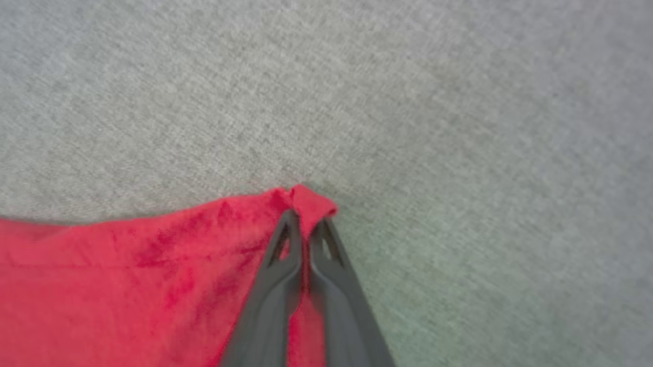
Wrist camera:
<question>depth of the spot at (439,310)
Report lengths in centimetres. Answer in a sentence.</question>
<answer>The spot at (439,310) is at a depth of 10.7 centimetres.</answer>
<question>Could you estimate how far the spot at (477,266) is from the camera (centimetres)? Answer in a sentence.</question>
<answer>The spot at (477,266) sits 10.8 centimetres from the camera.</answer>
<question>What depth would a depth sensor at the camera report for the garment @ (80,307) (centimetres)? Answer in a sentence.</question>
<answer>The estimated depth of the garment @ (80,307) from the camera is 9.3 centimetres.</answer>
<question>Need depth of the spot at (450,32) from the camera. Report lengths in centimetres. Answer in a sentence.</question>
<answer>The range from the camera to the spot at (450,32) is 11.0 centimetres.</answer>
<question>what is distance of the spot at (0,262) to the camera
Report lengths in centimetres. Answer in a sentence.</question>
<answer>In camera coordinates, the spot at (0,262) has a depth of 9.1 centimetres.</answer>
